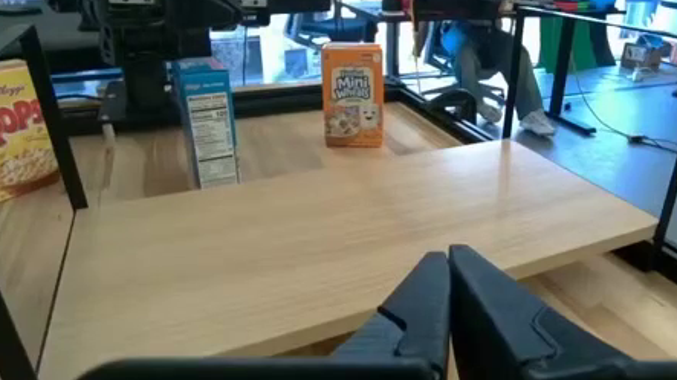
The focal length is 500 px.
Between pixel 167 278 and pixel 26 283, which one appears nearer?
pixel 167 278

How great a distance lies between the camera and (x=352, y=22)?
3.114m

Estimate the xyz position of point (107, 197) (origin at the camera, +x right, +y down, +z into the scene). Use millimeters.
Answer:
(-225, 7, 522)

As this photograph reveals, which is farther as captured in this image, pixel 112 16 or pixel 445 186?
pixel 112 16

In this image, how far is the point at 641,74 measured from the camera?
13.850ft

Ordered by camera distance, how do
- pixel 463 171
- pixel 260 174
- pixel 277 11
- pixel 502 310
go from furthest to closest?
pixel 277 11
pixel 260 174
pixel 463 171
pixel 502 310

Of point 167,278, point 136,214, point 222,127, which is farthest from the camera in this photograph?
point 222,127

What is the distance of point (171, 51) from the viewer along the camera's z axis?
2.209 feet

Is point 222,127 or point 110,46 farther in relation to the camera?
point 110,46

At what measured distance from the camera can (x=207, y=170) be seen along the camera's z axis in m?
0.517

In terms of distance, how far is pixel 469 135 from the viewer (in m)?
0.630

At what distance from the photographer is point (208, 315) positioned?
0.944ft

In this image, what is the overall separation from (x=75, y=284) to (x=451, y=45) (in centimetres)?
331.7

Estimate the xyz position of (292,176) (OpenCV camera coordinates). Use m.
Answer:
(-0.038, -0.012, 0.446)

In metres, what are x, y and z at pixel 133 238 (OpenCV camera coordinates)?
(-0.140, 0.034, 0.366)

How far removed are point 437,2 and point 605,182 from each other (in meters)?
1.289

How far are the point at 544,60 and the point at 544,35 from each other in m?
0.186

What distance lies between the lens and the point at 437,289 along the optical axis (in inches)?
3.17

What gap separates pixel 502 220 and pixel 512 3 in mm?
2629

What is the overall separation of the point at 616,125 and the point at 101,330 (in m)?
3.635

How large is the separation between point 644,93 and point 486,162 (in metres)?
4.264

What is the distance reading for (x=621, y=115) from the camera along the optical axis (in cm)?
342.2

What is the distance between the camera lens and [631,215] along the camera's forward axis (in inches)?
14.20
